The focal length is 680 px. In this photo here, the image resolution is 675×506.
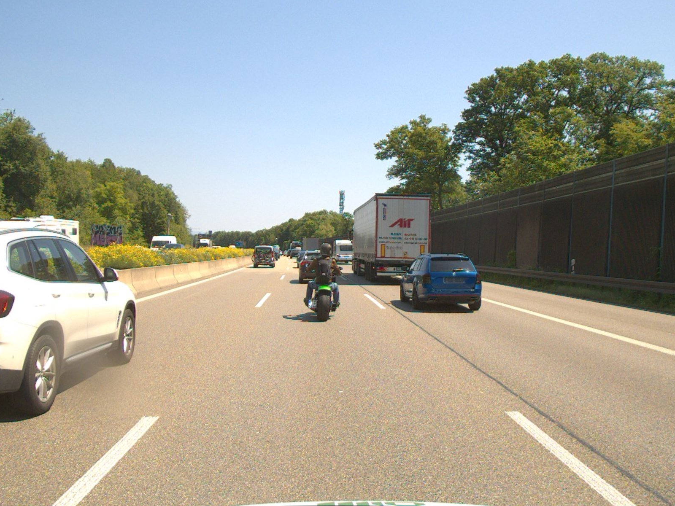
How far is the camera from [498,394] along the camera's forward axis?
24.3 ft

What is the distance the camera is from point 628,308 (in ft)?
64.0

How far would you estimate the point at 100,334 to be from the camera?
7.82 meters

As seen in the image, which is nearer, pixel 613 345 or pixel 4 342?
pixel 4 342

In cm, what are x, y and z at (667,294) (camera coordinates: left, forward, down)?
(-1004, 2075, 120)

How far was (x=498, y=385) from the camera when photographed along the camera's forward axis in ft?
25.9

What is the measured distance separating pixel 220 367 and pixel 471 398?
338 centimetres

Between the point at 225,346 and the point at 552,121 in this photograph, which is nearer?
the point at 225,346

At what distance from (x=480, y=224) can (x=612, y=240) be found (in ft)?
66.0

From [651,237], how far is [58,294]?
21.8 metres

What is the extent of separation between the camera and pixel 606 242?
89.2 feet

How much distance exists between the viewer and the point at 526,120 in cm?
7858

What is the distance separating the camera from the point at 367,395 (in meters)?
7.27

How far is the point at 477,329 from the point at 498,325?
1016 mm

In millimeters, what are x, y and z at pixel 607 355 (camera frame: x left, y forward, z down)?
(-4089, 10340, 1481)

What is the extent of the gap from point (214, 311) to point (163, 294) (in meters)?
6.55

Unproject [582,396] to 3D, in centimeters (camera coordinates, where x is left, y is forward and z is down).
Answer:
(-265, 739, 148)

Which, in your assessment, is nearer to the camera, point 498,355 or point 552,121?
point 498,355

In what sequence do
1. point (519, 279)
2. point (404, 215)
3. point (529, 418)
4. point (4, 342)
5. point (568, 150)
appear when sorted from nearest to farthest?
point (4, 342) → point (529, 418) → point (404, 215) → point (519, 279) → point (568, 150)

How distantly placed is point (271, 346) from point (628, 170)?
1959 cm

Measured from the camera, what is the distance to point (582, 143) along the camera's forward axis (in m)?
75.7

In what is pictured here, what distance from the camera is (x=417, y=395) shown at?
732cm

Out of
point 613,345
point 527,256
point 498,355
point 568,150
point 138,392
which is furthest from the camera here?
point 568,150
